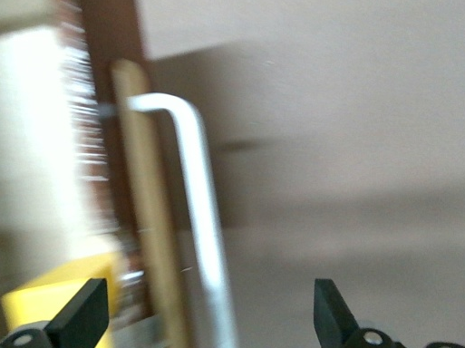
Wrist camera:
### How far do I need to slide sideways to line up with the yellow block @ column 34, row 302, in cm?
8.6 cm to the left

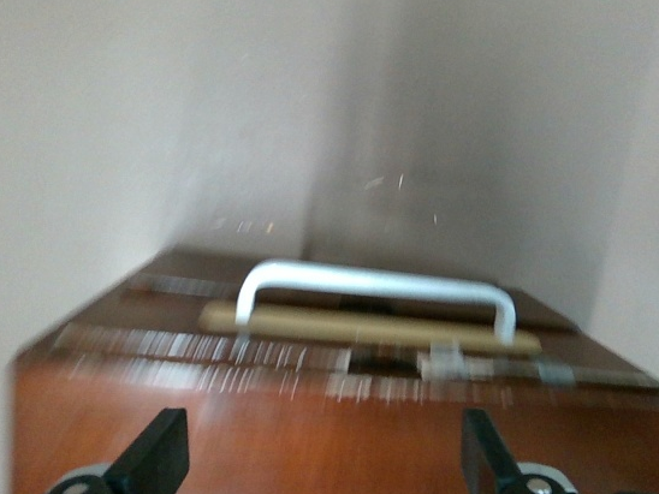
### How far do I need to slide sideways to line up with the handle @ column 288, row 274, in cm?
2.8 cm to the left

